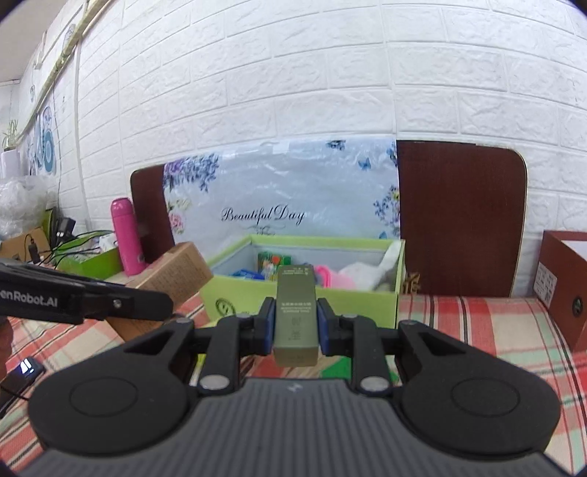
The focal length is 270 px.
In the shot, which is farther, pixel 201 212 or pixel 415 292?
pixel 201 212

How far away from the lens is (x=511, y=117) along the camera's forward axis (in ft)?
0.947

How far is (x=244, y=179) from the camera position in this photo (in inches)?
18.77

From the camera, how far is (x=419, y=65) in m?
0.324

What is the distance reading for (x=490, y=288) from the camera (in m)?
0.358

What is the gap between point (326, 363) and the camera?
0.276 metres

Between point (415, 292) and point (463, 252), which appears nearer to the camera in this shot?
point (463, 252)

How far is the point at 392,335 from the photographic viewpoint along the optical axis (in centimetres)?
9.0

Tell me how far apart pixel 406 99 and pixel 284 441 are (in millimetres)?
436

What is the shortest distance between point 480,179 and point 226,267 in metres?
0.422

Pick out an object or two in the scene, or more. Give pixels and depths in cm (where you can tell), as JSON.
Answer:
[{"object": "red plaid cloth", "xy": [477, 330], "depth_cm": 28.9}, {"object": "green box", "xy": [330, 304]}, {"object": "pink flask", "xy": [126, 238], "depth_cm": 59.3}, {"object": "olive-green carton", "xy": [295, 304], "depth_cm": 13.1}]

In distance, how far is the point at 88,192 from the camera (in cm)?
77.5

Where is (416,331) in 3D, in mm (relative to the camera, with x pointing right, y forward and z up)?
(41, 82, -31)

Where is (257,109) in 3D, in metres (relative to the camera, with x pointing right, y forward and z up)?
(-0.067, 0.451, 0.234)

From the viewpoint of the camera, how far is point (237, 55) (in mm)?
427

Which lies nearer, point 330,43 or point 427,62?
point 427,62

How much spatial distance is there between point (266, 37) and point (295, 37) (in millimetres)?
57

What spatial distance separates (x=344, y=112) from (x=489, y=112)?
0.778 ft
